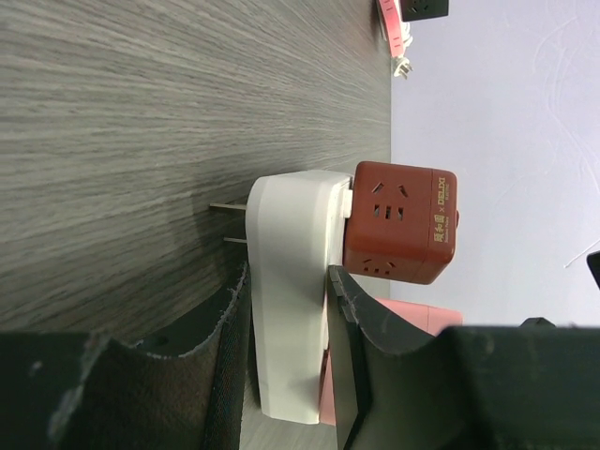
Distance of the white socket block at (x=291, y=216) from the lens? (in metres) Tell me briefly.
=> The distance between the lens and the white socket block at (x=291, y=216) is 0.128 m.
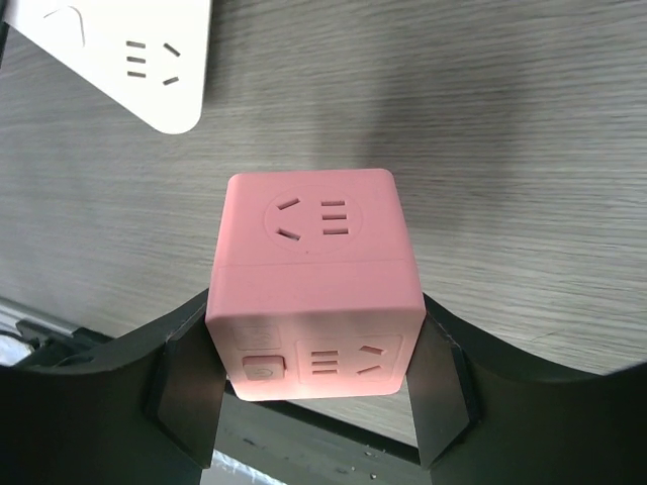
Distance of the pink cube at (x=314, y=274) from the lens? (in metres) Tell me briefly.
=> The distance between the lens and the pink cube at (x=314, y=274) is 0.107 m.
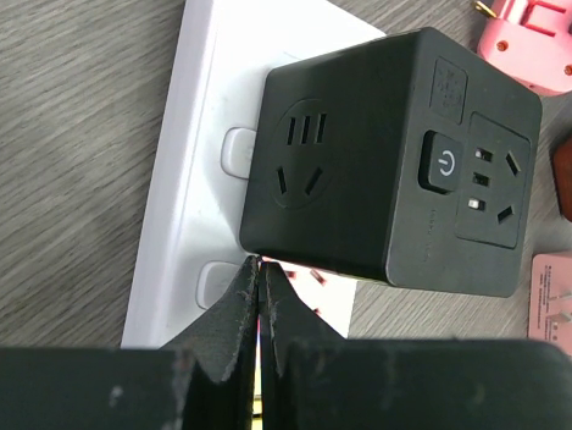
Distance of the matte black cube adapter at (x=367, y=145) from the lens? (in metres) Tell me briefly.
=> The distance between the lens and the matte black cube adapter at (x=367, y=145) is 0.111 m.
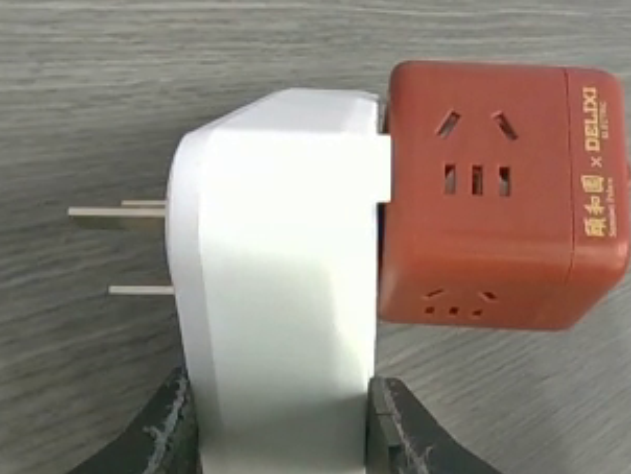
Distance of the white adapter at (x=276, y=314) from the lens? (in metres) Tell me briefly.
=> The distance between the lens and the white adapter at (x=276, y=314) is 0.130 m.
